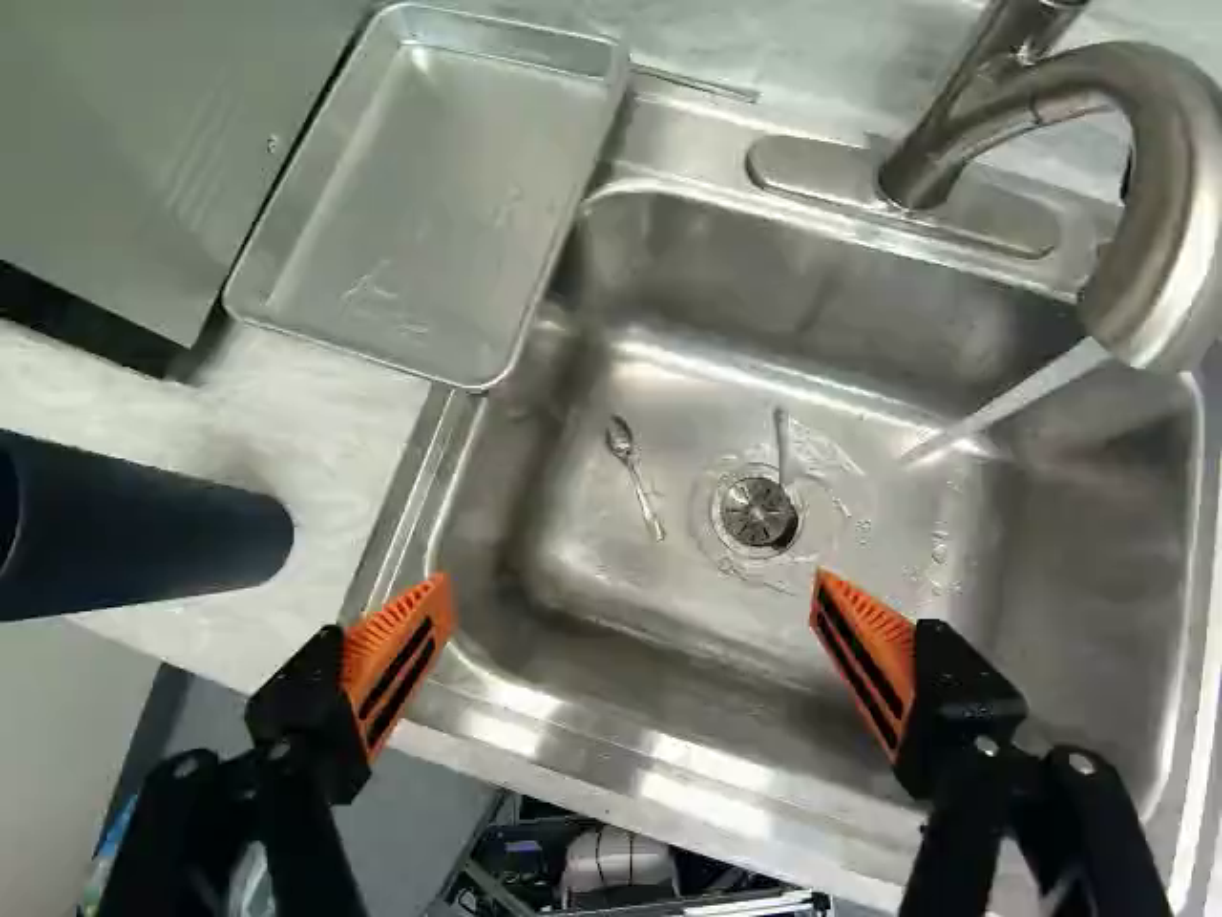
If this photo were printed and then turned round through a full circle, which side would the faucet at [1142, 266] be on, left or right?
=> right
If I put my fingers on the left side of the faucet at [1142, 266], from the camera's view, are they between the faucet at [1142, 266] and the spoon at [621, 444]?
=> yes
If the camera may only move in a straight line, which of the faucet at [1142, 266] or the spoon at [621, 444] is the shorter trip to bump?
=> the faucet
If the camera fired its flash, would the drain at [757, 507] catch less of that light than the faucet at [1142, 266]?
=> yes
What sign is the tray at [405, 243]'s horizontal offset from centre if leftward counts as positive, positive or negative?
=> positive
